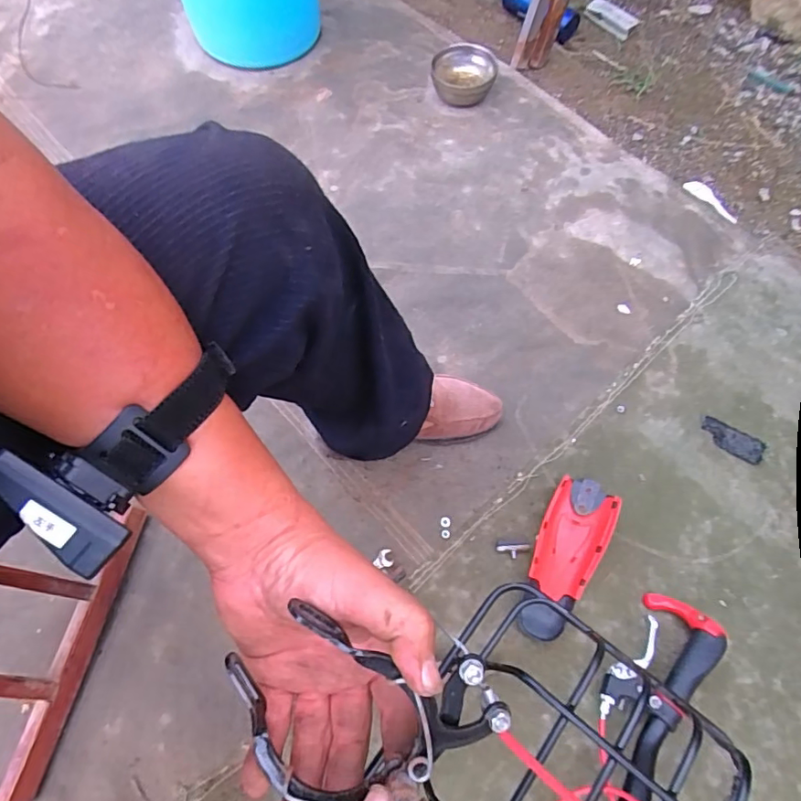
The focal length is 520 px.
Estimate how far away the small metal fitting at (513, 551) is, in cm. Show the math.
Edge pixels: (495, 549), (530, 550)
Actual size ≈ 4.5 cm
Size in pixels = √((530 - 495)² + (550 - 549)²) = 35 px
Distance from the camera = focal length × actual size / size in pixels = 520 × 4.5 / 35 = 66.9 cm
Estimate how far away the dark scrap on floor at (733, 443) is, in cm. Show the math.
Edge pixels: (701, 425), (763, 456)
Actual size ≈ 9.6 cm
Size in pixels = √((763 - 701)² + (456 - 425)²) = 69 px
Distance from the camera = focal length × actual size / size in pixels = 520 × 9.6 / 69 = 72.3 cm
